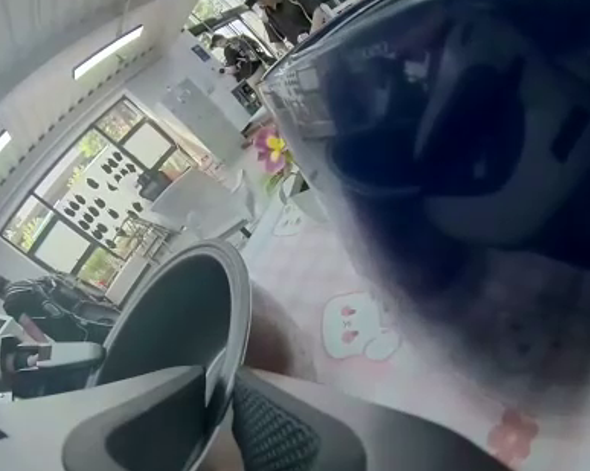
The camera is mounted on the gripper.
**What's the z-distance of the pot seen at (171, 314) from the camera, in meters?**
~0.177 m

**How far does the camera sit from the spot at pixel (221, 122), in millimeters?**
~4263 mm

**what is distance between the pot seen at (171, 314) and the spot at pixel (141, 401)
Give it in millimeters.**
~141 mm

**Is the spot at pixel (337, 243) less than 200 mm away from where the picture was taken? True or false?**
false

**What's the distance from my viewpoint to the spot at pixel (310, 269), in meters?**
~0.315 m

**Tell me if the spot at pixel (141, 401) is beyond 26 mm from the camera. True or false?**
true

